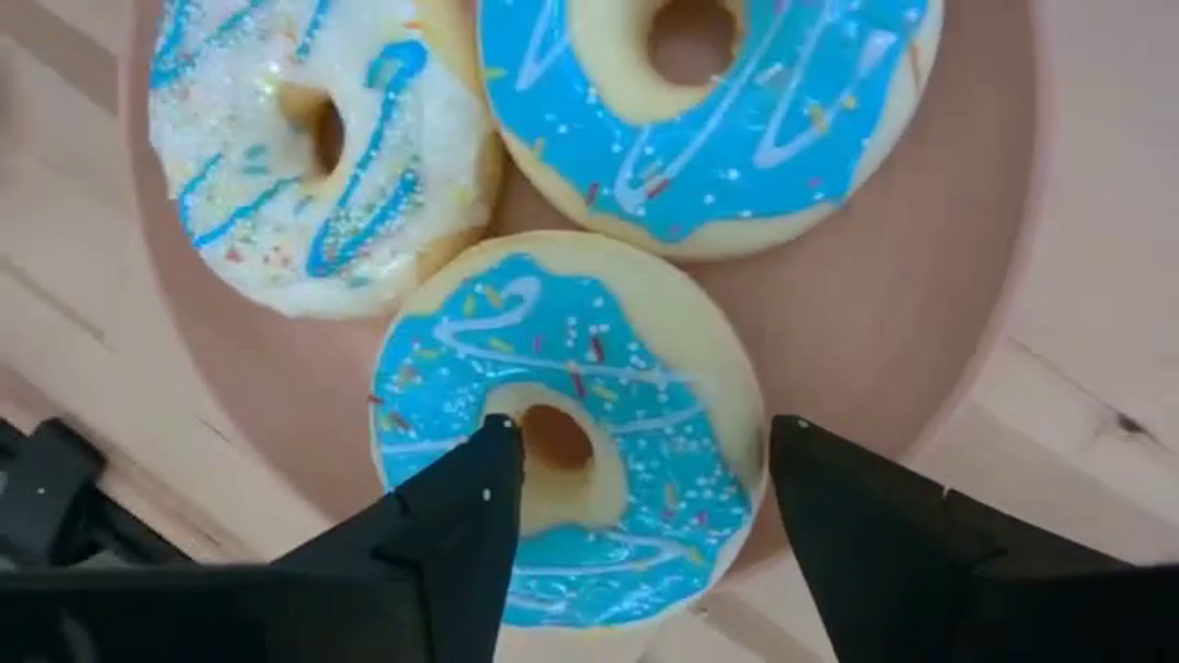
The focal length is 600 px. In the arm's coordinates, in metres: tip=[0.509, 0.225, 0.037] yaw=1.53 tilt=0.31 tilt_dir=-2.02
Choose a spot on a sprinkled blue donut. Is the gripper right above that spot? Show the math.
Sprinkled blue donut: at (562, 442)
Where the gripper would land: (645, 438)
Offset right in the picture ~ -0.016 m
Offset up in the picture ~ -0.004 m
Picture right, in the arm's axes = (cos(yaw), sin(yaw)) = (cos(1.53), sin(1.53)) = (0.041, 0.999)
Picture up, in the arm's axes = (-sin(yaw), cos(yaw)) = (-0.999, 0.041)
Move = offset right * picture right + offset up * picture up = -0.016 * (0.041, 0.999) + (-0.004) * (-0.999, 0.041) = (0.003, -0.016) m
Goal = tip + move = (0.509, 0.225) + (0.003, -0.016) = (0.512, 0.209) m
Length of the move = sqrt(0.003**2 + (-0.016)**2) = 0.016 m
Lined up (within 0.02 m)? 0.016 < 0.02, so yes
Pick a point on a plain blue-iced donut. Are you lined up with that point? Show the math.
Plain blue-iced donut: at (710, 100)
Where the gripper would land: (645, 438)
Offset right in the picture ~ 0.009 m
Offset up in the picture ~ 0.059 m
Picture right, in the arm's axes = (cos(yaw), sin(yaw)) = (cos(1.53), sin(1.53)) = (0.041, 0.999)
Picture up, in the arm's axes = (-sin(yaw), cos(yaw)) = (-0.999, 0.041)
Move = offset right * picture right + offset up * picture up = 0.009 * (0.041, 0.999) + 0.059 * (-0.999, 0.041) = (-0.059, 0.011) m
Goal = tip + move = (0.509, 0.225) + (-0.059, 0.011) = (0.450, 0.236) m
Length of the move = sqrt((-0.059)**2 + 0.011**2) = 0.060 m
Lined up (within 0.02 m)? 0.060 >= 0.02, so no
